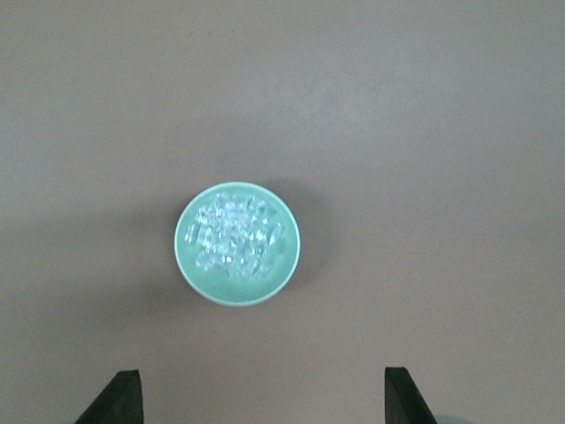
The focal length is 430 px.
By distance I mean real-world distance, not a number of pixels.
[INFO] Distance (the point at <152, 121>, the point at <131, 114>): 25 millimeters
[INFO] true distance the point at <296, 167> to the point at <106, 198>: 225 millimeters
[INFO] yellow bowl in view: No
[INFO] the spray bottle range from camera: Not in the image
